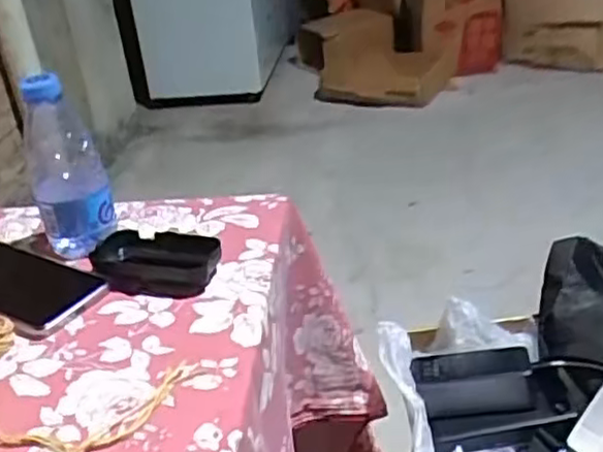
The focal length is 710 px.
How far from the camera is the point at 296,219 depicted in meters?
0.72

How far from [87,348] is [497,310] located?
1.55m

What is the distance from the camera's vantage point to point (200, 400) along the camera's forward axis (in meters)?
0.47

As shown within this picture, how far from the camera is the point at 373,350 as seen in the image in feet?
6.33

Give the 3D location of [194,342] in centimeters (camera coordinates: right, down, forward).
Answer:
(-8.0, 8.6, 52.9)

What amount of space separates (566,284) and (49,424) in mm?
598

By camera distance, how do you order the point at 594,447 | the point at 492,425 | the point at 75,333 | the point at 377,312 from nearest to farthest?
1. the point at 75,333
2. the point at 594,447
3. the point at 492,425
4. the point at 377,312

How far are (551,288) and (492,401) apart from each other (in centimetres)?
15.7

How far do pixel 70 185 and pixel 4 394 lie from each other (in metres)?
0.21

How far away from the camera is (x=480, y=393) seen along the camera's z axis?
0.77 metres

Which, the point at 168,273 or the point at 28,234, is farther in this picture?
the point at 28,234

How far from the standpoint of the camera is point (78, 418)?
0.47 meters

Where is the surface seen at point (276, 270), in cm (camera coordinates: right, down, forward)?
(-2.2, 3.9, 62.1)

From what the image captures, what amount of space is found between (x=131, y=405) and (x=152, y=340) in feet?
0.24

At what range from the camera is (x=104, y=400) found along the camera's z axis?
47.9cm

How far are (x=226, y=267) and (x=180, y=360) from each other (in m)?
0.12

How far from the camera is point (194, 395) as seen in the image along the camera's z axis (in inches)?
18.91

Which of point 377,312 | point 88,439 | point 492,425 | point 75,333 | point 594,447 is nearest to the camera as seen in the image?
point 88,439

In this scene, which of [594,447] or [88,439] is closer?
[88,439]

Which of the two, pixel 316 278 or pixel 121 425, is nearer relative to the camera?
pixel 121 425

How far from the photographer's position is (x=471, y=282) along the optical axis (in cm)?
203.1

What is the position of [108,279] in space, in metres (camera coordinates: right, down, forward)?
(-0.164, 0.045, 0.603)

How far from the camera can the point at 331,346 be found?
30.46 inches
